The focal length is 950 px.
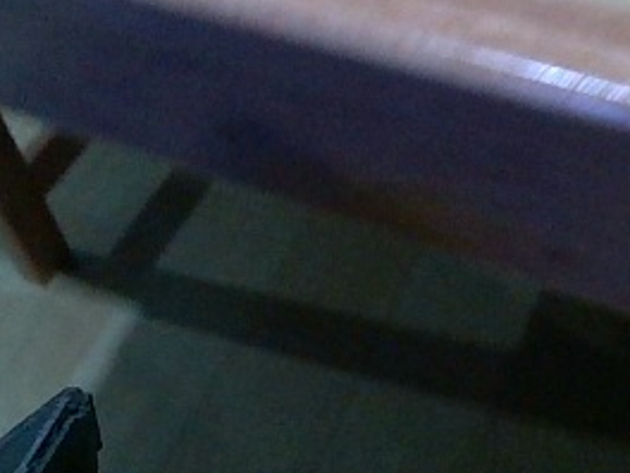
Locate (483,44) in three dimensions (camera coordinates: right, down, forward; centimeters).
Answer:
(2.2, -2.5, 12.1)

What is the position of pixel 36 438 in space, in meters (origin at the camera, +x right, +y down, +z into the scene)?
(-0.026, 0.019, 0.091)

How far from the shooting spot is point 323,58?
13.1 centimetres

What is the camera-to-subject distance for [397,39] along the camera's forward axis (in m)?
0.125

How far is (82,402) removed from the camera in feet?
0.330

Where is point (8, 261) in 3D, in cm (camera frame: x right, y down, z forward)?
(-29.0, 2.3, 93.3)

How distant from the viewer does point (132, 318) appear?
2.960 ft

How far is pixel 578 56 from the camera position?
0.388 ft

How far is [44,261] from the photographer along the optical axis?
0.923 metres

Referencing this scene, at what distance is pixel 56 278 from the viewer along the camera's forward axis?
92.2 centimetres

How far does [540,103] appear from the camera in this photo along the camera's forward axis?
11.9 centimetres

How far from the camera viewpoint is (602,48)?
119 mm
